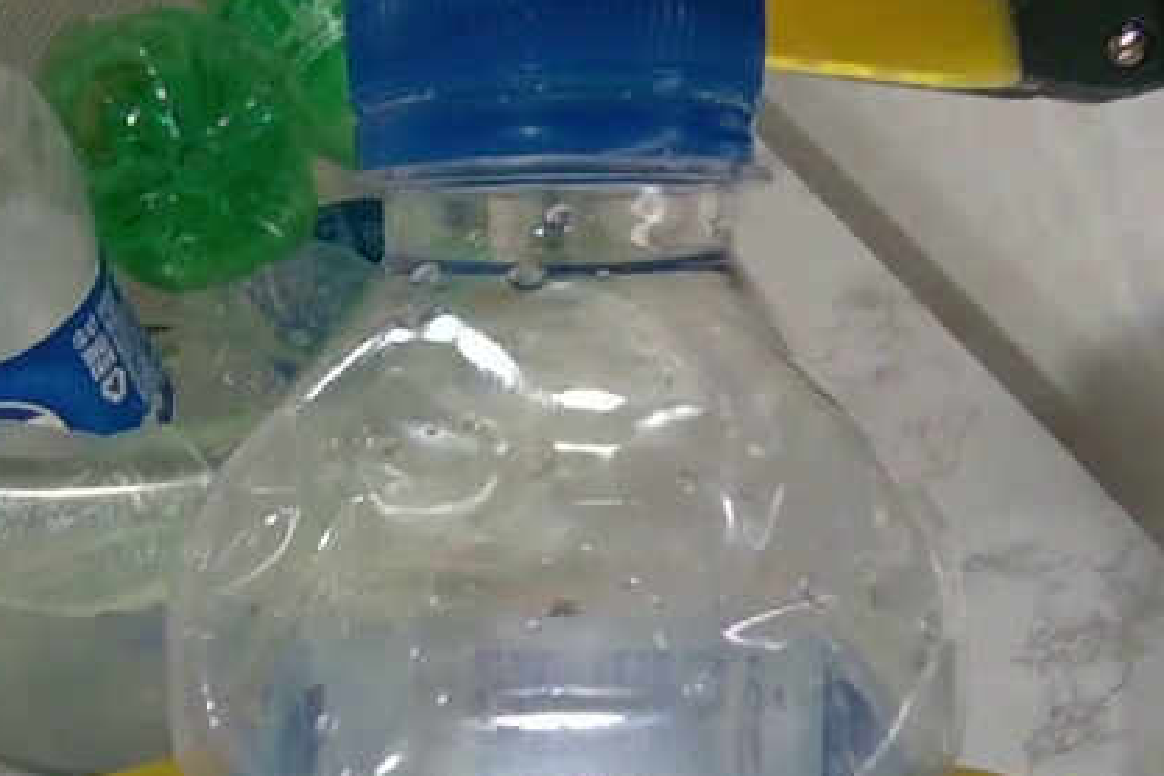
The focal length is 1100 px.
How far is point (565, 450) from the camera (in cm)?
8.1
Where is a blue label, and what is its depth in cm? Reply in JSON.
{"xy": [96, 378], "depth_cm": 21.7}
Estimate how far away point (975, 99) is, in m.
0.669
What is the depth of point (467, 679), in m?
0.073
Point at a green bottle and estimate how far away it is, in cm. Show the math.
Position in the image: (182, 118)
Opposite edges: (140, 14), (242, 277)
Apparent span = √((242 - 140)² + (277 - 14)²) = 282 px
Real span ≈ 5.9 cm
Depth = focal length × real span / apparent span = 1100 × 5.9 / 282 = 23.0 cm
